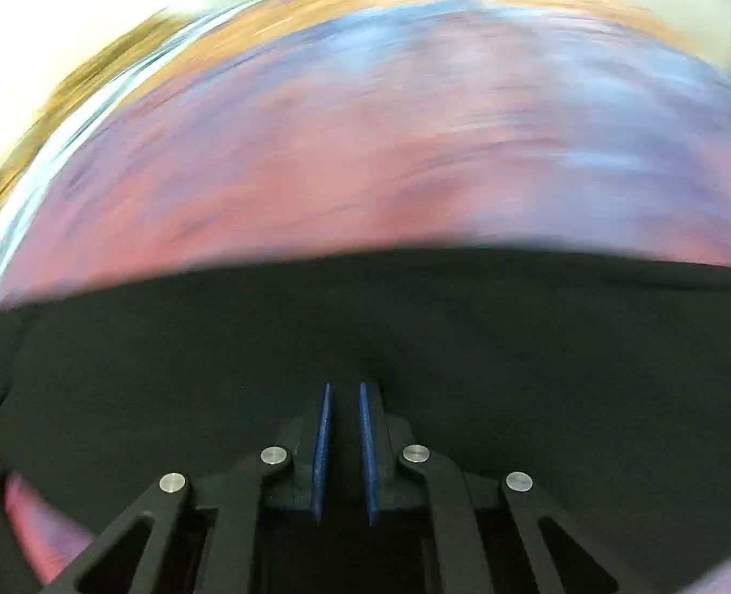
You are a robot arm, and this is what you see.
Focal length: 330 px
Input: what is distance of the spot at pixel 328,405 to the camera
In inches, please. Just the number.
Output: 3.7
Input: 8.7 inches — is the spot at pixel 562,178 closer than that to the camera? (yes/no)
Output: yes
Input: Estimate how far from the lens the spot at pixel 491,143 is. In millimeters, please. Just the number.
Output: 128
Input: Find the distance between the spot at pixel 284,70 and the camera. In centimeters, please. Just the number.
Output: 24.5
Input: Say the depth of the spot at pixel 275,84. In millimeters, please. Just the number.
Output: 231
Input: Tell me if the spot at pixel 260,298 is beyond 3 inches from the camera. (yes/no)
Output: yes
